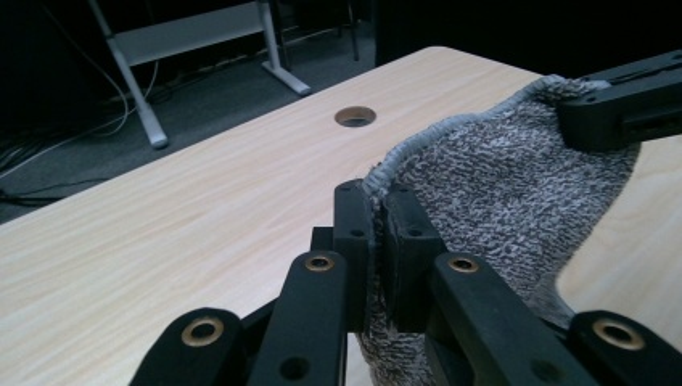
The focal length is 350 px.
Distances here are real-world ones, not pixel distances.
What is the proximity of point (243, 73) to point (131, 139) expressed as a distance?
0.772 m

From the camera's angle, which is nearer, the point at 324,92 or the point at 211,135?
the point at 324,92

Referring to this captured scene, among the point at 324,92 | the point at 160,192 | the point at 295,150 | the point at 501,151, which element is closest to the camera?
the point at 501,151

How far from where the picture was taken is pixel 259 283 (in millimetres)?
253

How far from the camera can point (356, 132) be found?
0.394m

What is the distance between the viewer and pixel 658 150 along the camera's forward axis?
338mm

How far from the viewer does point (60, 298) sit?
0.255 m

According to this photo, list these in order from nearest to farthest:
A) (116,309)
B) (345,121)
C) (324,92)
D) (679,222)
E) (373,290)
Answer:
(373,290) < (116,309) < (679,222) < (345,121) < (324,92)

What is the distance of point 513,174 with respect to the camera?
0.119 meters

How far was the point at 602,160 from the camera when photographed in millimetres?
141

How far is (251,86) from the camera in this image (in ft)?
6.324

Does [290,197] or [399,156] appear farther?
[290,197]

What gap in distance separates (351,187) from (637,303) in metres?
0.237

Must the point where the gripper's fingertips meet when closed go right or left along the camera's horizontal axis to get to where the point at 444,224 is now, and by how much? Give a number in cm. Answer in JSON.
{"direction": "right", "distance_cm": 2.2}

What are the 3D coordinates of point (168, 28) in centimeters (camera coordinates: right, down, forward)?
(-76.5, -73.0, 153.2)

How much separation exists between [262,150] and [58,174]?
1496 mm

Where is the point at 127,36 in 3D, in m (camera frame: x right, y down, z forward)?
(-0.907, -0.669, 1.473)

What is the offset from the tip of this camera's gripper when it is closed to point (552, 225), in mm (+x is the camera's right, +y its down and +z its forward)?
(66, 4, 11)

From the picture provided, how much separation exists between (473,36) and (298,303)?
3.297 ft

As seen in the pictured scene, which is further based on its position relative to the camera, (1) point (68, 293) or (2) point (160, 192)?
(2) point (160, 192)

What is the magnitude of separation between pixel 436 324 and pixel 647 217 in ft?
0.992

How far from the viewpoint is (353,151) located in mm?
366

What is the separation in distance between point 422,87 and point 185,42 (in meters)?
1.511

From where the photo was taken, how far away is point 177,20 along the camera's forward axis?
1.539 metres

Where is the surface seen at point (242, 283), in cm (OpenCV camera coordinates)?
(-7.2, 6.6, 25.4)

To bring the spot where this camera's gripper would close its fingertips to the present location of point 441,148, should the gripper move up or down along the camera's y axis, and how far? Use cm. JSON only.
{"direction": "up", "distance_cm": 2.1}

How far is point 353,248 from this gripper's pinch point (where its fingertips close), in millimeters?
36
